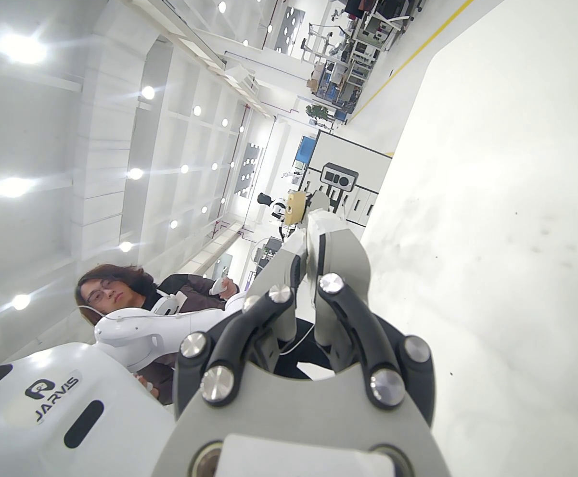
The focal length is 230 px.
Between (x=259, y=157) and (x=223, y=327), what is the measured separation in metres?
6.408

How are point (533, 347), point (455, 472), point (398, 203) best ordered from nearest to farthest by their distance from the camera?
point (533, 347) → point (455, 472) → point (398, 203)

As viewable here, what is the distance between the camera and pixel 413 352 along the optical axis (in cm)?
6.9

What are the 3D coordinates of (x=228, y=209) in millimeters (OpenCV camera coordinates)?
(-1581, -782, 6268)

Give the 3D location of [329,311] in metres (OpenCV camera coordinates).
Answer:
(0.016, 0.028, 0.089)

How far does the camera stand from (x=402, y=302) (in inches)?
14.92

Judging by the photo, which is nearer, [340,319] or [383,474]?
[383,474]

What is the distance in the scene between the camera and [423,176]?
42.2 cm

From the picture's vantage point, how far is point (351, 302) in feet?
0.259

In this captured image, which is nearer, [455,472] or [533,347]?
[533,347]

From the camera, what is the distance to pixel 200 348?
0.073 metres

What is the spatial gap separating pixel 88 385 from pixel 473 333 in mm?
523

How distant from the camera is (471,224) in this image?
271mm

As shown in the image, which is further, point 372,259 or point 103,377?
point 372,259

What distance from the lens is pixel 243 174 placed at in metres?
6.157

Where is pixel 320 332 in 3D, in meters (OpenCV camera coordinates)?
(0.014, 0.040, 0.100)

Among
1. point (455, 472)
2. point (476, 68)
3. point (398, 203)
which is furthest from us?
point (398, 203)

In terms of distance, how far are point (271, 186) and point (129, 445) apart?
6102 mm

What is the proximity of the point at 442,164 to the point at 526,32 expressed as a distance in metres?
0.193

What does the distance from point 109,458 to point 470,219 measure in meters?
0.580

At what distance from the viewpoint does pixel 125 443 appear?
13.00 inches

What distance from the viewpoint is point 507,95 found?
26.1 cm

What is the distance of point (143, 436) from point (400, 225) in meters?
0.574
